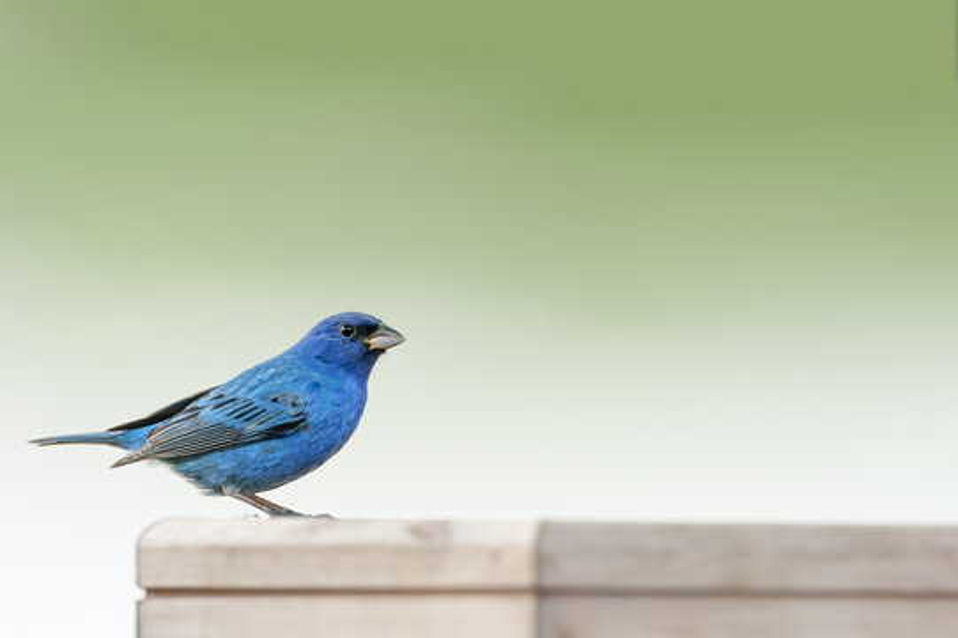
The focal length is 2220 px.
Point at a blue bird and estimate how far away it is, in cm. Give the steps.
Location: (264, 415)
Edges: (38, 443), (402, 341)
Apparent span = √((402 − 38)² + (443 − 341)²) = 378 px
Physical span ≈ 12.5 cm
Distance from the camera = focal length × physical span ÷ apparent span = 2220 × 12.5 ÷ 378 = 73.4 cm
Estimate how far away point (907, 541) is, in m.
0.536
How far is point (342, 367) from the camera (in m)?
0.756
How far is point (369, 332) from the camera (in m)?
0.762
